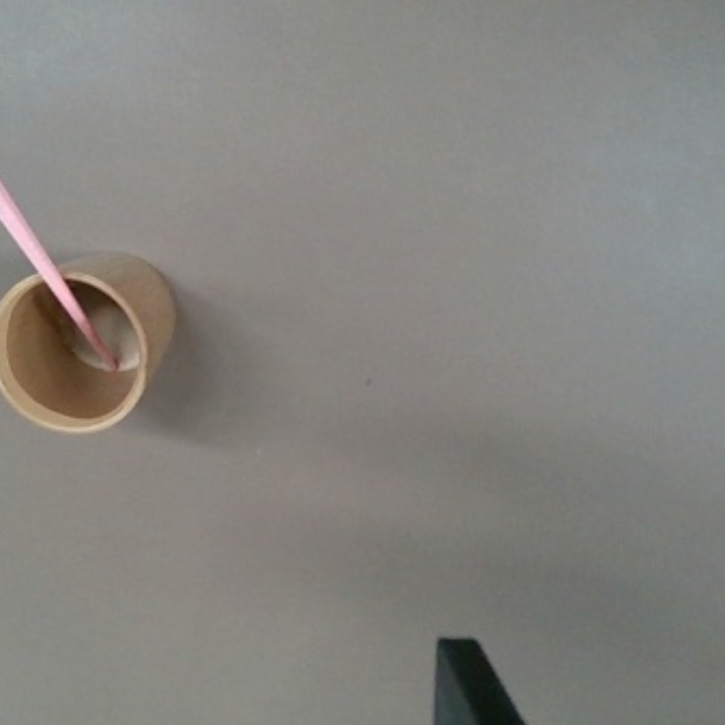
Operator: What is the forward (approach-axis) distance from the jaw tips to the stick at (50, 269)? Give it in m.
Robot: about 0.224 m
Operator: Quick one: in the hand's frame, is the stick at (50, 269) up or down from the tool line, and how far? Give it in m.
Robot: up 0.073 m
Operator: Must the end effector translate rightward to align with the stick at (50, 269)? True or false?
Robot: false
